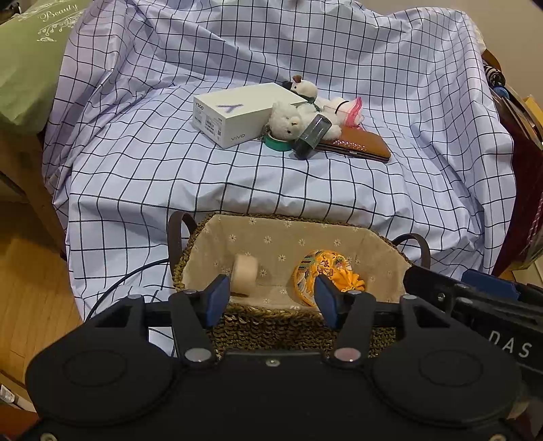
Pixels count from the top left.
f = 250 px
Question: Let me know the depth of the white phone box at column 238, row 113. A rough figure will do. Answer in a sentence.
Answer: The distance between the lens and the white phone box at column 238, row 113 is 34 cm.

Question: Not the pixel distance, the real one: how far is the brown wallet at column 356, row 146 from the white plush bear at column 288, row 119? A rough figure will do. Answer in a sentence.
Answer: Between the brown wallet at column 356, row 146 and the white plush bear at column 288, row 119, the distance is 13 cm.

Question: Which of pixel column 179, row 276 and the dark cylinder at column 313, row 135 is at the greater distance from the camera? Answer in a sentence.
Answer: Depth comparison of pixel column 179, row 276 and the dark cylinder at column 313, row 135: the farther is the dark cylinder at column 313, row 135.

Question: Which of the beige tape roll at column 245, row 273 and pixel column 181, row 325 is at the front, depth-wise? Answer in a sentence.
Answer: Of the beige tape roll at column 245, row 273 and pixel column 181, row 325, the lower depth value goes to pixel column 181, row 325.

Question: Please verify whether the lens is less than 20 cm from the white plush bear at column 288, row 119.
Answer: no

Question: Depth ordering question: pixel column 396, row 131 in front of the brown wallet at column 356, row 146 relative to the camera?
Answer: no

